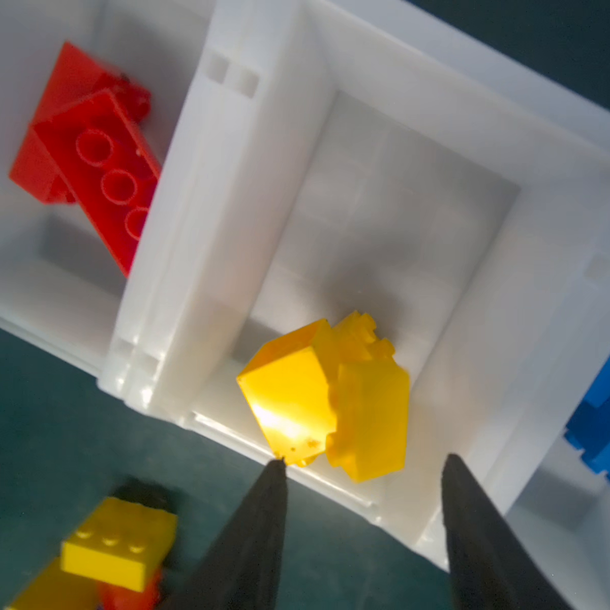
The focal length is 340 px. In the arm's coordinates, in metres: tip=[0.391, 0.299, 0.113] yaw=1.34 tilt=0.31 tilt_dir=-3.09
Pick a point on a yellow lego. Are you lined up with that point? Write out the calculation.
Yellow lego: pixel (119, 545)
Going straight down, the gripper lands at: (359, 415)
Error right in the image: about -0.141 m
Error up in the image: about -0.106 m
Image right, in the arm's axes = (cos(yaw), sin(yaw)) = (cos(1.34), sin(1.34)) = (0.229, 0.973)
Image up, in the arm's axes = (-sin(yaw), cos(yaw)) = (-0.973, 0.229)
Move = error right * image right + error up * image up = -0.141 * (0.229, 0.973) + (-0.106) * (-0.973, 0.229) = (0.071, -0.161) m
New position = tip + move = (0.391, 0.299) + (0.071, -0.161) = (0.462, 0.138) m
Distance to move = sqrt(0.071^2 + (-0.161)^2) = 0.176 m
Lined up (within 0.02 m)? 0.176 >= 0.02, so no
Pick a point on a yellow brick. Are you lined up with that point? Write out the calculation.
Yellow brick: pixel (58, 589)
Going straight down, the gripper lands at: (359, 415)
Error right in the image: about -0.200 m
Error up in the image: about -0.155 m
Image right, in the arm's axes = (cos(yaw), sin(yaw)) = (cos(1.34), sin(1.34)) = (0.229, 0.973)
Image up, in the arm's axes = (-sin(yaw), cos(yaw)) = (-0.973, 0.229)
Move = error right * image right + error up * image up = -0.200 * (0.229, 0.973) + (-0.155) * (-0.973, 0.229) = (0.105, -0.230) m
New position = tip + move = (0.391, 0.299) + (0.105, -0.230) = (0.496, 0.069) m
Distance to move = sqrt(0.105^2 + (-0.230)^2) = 0.253 m
Lined up (within 0.02 m)? 0.253 >= 0.02, so no
